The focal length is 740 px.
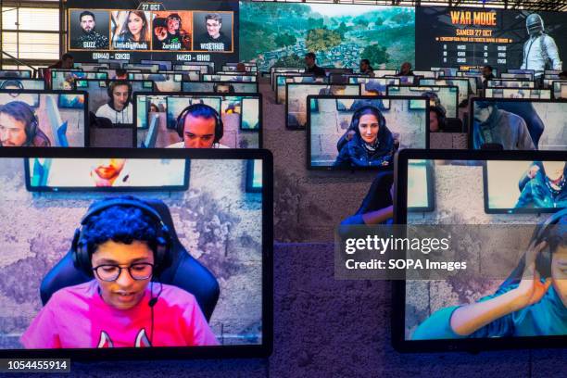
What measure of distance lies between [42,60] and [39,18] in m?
1.15

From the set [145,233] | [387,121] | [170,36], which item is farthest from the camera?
[170,36]

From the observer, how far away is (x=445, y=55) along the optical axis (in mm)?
18594

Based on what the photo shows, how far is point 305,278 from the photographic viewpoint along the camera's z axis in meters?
1.27

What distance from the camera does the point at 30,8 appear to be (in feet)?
67.2

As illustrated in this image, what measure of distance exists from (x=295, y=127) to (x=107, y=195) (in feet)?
9.95

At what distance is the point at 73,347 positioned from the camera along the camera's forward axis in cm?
118

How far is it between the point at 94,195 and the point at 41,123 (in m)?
2.47

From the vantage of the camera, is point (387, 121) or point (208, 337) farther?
point (387, 121)

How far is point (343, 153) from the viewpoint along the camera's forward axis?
11.5ft

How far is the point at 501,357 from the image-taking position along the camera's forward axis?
1.32 metres

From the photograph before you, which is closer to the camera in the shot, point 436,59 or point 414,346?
point 414,346

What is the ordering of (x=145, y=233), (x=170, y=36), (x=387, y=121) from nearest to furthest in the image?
(x=145, y=233) → (x=387, y=121) → (x=170, y=36)

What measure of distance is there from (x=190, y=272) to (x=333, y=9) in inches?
705

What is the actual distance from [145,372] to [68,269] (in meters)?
0.23

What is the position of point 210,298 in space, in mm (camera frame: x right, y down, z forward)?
(-115, 173, 1173)

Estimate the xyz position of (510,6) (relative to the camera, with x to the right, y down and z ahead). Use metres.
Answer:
(6.18, -4.96, 20.27)

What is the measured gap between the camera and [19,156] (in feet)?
3.78

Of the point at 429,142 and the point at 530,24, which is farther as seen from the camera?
the point at 530,24

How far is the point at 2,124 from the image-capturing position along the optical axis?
10.9 ft

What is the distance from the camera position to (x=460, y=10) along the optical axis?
18.9 m

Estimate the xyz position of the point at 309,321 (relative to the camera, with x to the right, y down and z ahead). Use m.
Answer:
(0.05, 0.23, 1.28)

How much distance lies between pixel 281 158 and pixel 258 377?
2.36 m
